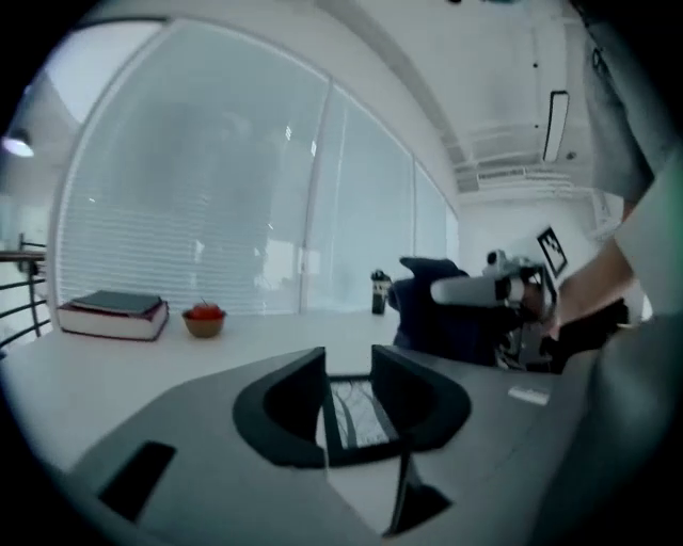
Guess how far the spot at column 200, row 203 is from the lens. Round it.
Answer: about 43 cm
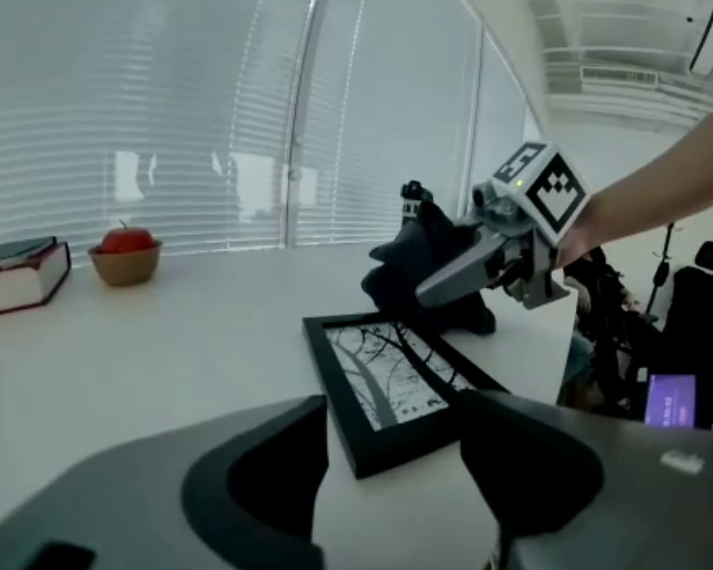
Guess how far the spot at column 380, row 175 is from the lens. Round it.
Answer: about 83 cm
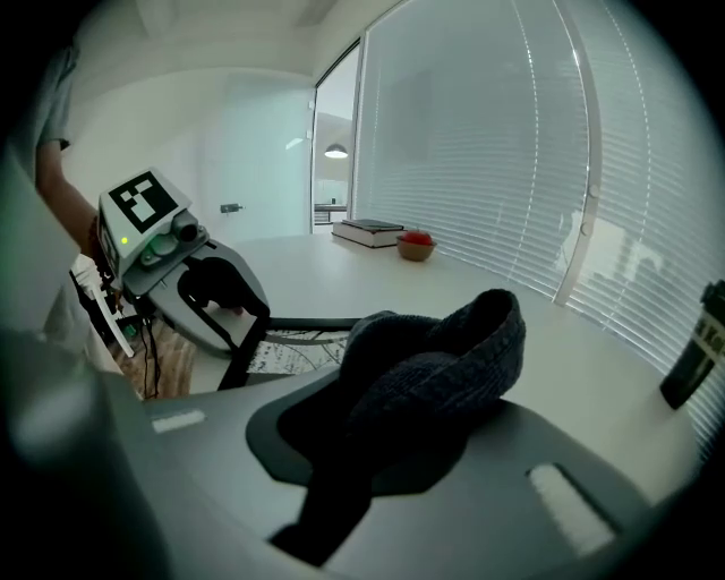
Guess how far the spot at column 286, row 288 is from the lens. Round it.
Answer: about 27 cm
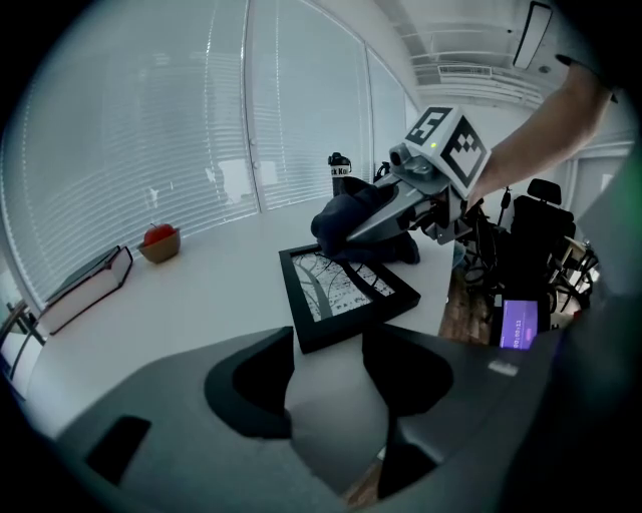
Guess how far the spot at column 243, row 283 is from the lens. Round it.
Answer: about 18 cm
